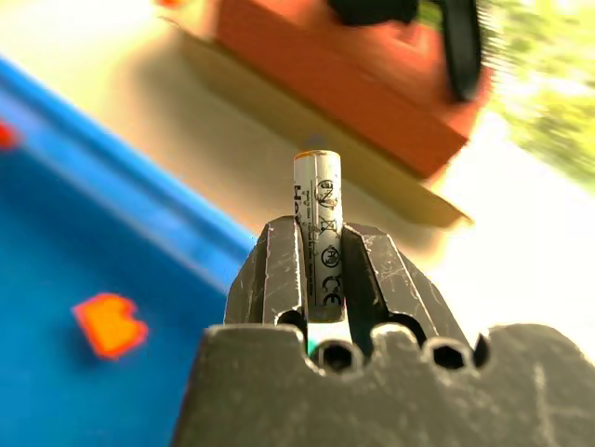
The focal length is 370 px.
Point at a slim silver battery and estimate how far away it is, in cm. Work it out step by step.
Pixel: (317, 168)
Opposite edges: (316, 150), (322, 321)
Apparent size = sqrt((322 - 316)^2 + (321 - 150)^2) = 171 px
Physical size ≈ 4.4 cm
Distance = focal length * physical size / apparent size = 370 * 4.4 / 171 = 9.5 cm
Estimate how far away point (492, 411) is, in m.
0.038
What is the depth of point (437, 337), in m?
0.056
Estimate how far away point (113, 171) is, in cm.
20.8
